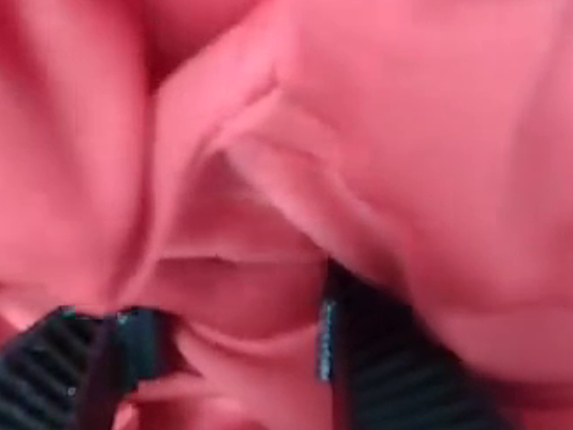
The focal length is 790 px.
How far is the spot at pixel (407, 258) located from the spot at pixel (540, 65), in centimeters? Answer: 3.2 centimeters
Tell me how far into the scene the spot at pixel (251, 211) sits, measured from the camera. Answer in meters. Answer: 0.113 meters
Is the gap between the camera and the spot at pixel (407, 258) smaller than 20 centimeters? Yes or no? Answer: yes
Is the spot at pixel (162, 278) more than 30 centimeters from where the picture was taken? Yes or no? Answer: no
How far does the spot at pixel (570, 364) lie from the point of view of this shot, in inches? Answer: 4.6 inches
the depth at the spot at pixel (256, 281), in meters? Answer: 0.120 meters
